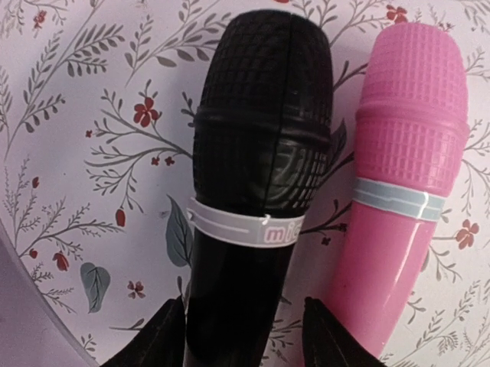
Question: Which way must the pink plastic microphone @ (x=412, y=133) move, left or right in the image, to line up with the gripper?
Answer: Left

Question: Quick one: in the image, is the pink plastic microphone @ (x=412, y=133) right of the black microphone @ (x=264, y=114) or left of it?
Answer: Right

Question: In the photo, which way is away from the black microphone @ (x=264, y=114) for the gripper, vertically speaking?
Answer: Down

Question: Which vertical direction in the image takes the gripper away from the pink plastic microphone @ (x=412, y=133), down or up?
Answer: Down

